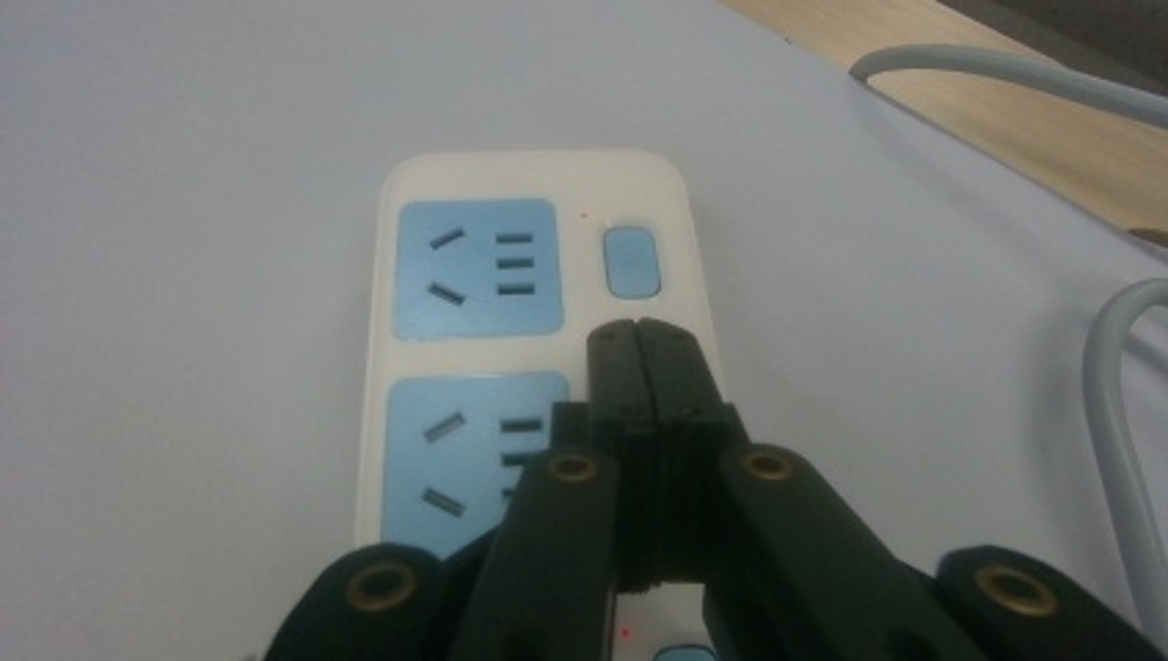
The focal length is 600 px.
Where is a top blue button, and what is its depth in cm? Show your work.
Position in the image: (629, 263)
Endpoints: (604, 263), (657, 263)
Span in pixels = 657 - 604 = 53 px
Actual span ~ 1.2 cm
Distance from the camera = focal length * actual span / span in pixels = 600 * 1.2 / 53 = 13.6 cm
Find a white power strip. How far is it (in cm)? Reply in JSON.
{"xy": [533, 342], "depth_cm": 12.1}
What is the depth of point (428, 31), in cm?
20.0
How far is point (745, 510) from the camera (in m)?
0.064
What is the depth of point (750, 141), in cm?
18.8
